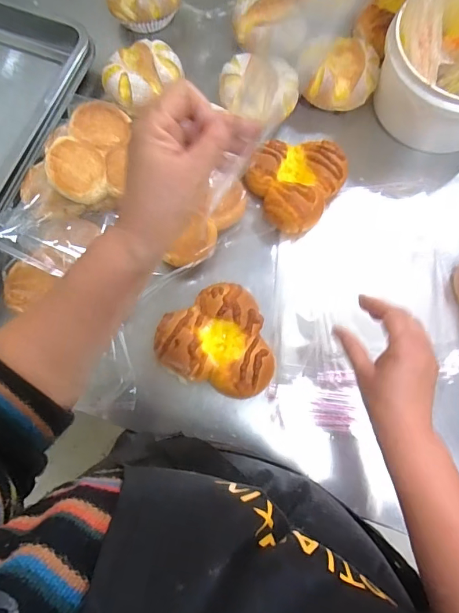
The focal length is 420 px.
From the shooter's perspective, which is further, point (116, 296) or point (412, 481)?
point (412, 481)

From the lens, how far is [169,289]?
0.599 meters

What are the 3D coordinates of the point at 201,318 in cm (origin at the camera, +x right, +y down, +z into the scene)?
(-3.6, 1.5, 52.9)

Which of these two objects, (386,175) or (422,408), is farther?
(386,175)

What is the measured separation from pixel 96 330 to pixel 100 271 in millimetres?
46

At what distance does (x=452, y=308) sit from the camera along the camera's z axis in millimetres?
565

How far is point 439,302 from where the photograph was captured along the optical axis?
0.578 meters

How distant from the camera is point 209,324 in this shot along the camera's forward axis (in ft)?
1.755

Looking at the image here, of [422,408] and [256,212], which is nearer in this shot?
[422,408]

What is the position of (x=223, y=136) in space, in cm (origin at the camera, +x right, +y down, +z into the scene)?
(-0.5, -11.8, 29.1)

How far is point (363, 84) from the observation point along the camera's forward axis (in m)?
0.620

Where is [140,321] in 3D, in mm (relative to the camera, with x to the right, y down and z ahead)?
(-124, 21, 591)

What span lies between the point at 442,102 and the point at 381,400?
0.409 m

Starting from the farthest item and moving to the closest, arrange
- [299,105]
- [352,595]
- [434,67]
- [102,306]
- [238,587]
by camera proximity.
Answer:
[299,105], [434,67], [102,306], [352,595], [238,587]

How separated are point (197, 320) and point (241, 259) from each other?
12.5 centimetres

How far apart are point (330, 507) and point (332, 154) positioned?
1.488 feet

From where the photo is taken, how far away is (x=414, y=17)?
1.824ft

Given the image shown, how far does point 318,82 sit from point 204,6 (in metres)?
0.299

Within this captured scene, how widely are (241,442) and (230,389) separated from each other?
0.250 feet

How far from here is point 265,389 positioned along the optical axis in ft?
1.776

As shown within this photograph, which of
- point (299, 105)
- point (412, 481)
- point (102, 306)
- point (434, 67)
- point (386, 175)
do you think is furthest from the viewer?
point (386, 175)

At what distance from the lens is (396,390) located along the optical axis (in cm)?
37.8

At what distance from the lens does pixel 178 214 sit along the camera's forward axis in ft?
0.974
